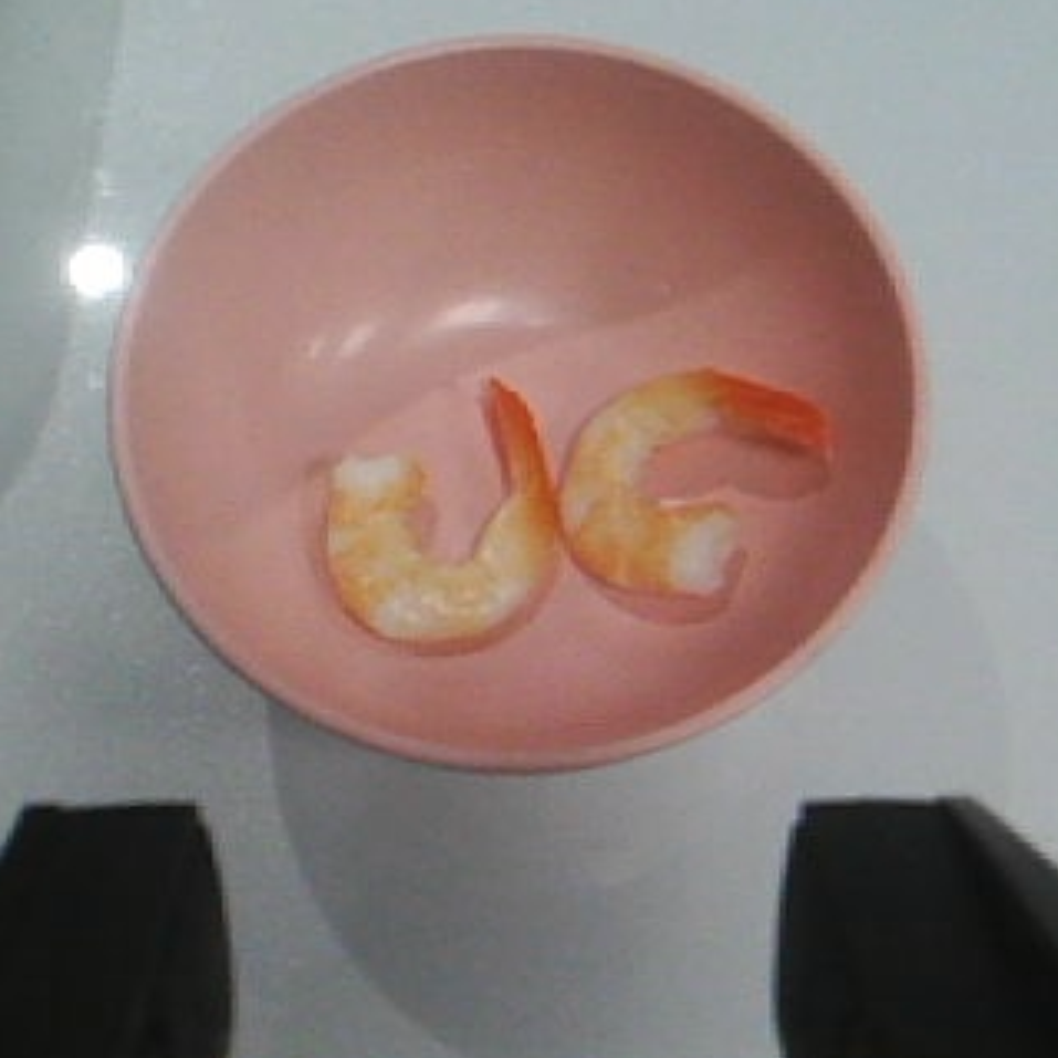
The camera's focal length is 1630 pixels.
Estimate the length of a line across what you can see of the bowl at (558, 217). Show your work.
Real size ≈ 13.6 cm
Edges: (111, 404), (923, 404)
Size in the image = 923 - 111 = 812 px
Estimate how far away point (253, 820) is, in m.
0.305
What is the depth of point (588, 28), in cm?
37.5
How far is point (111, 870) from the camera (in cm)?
10.1
